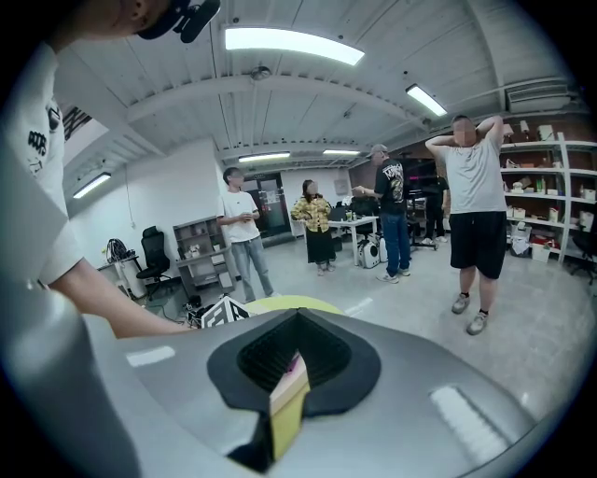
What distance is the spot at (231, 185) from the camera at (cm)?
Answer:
143.2 cm
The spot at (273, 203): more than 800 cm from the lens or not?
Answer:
No
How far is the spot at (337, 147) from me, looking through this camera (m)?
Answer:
3.566 m
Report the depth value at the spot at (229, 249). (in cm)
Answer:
224.3 cm
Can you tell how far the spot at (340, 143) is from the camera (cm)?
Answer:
358.5 cm
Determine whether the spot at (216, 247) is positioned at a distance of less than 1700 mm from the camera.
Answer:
No
